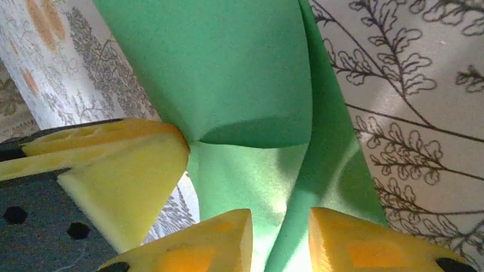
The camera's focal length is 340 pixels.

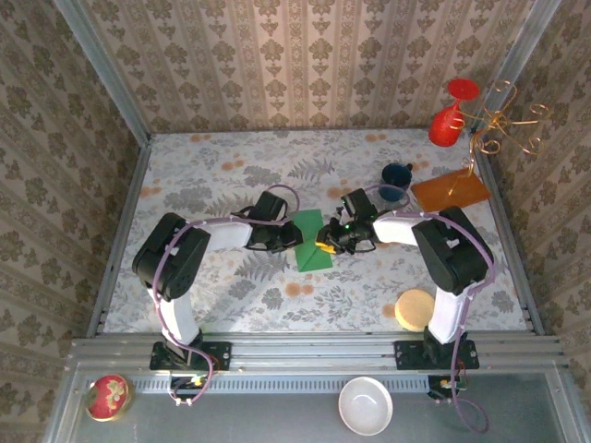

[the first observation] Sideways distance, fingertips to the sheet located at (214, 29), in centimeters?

1.8 cm left

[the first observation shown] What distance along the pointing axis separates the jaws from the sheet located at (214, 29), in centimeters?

2.2 cm

